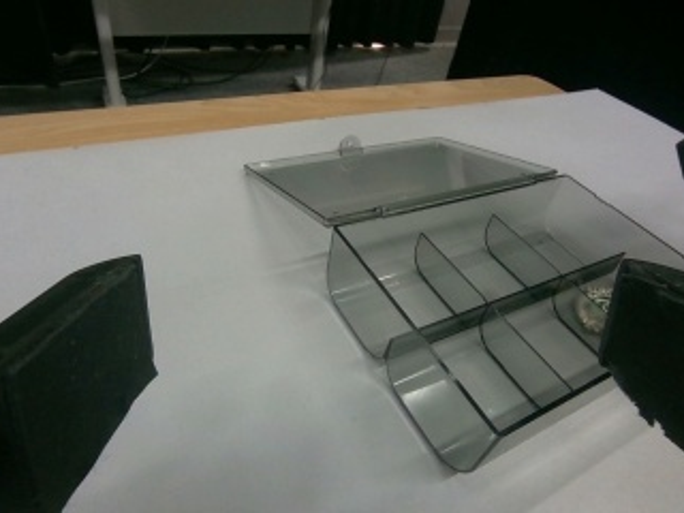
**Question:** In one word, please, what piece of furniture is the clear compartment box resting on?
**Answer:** Table

**Question:** Say the depth of the point at 291,45. (Unit: inches) Leave out the unit.
**Answer:** 86.3

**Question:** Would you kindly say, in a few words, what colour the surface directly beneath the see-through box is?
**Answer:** White, with a plain look

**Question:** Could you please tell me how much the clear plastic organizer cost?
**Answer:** The photo doesn't show what the organizer cost, so I can't tell.

